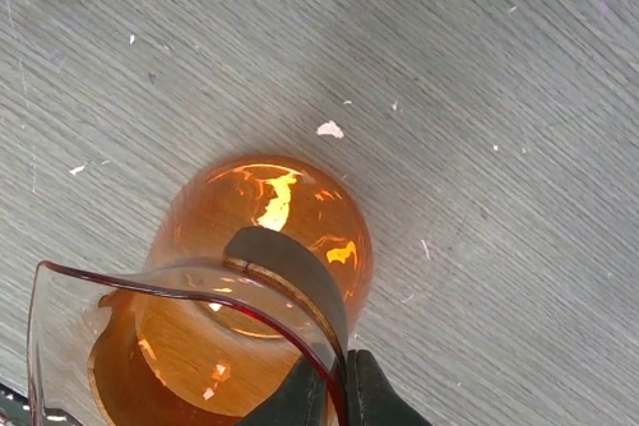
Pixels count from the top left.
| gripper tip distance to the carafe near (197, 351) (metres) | 0.043 |
